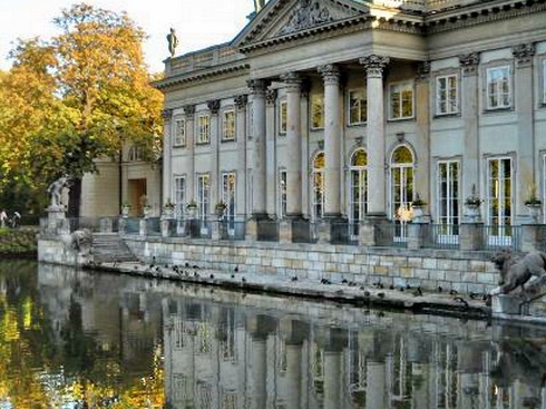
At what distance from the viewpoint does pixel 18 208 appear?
61684mm

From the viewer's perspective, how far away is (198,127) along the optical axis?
40922mm

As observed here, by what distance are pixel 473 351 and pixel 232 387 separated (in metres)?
4.83

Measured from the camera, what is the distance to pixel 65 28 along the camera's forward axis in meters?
43.9

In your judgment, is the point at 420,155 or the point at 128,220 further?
the point at 128,220

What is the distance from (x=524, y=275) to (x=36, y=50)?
104ft

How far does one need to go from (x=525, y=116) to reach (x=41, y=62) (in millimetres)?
26697

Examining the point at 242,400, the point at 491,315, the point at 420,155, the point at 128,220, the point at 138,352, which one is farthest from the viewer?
the point at 128,220

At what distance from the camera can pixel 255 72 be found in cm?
3245

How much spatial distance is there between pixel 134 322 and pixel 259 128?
13.7m

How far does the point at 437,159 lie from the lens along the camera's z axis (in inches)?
1114

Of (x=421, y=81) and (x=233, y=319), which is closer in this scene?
(x=233, y=319)

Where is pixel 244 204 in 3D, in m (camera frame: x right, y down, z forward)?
(-1.23, 0.00, 37.68)

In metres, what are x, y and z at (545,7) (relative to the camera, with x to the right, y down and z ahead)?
(7.77, -5.63, 24.96)

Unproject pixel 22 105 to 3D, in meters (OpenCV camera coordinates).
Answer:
(-12.50, -4.95, 43.22)

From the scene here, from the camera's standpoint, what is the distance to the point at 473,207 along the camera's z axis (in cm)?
2284

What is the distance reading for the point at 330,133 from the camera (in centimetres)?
2877

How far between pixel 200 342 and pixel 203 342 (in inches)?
2.7

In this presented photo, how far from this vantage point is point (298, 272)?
92.6ft

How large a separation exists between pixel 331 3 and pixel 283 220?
7.39 meters

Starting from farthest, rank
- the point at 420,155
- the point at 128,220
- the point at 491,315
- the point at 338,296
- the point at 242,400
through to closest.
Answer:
the point at 128,220
the point at 420,155
the point at 338,296
the point at 491,315
the point at 242,400

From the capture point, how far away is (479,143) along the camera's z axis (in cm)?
2702
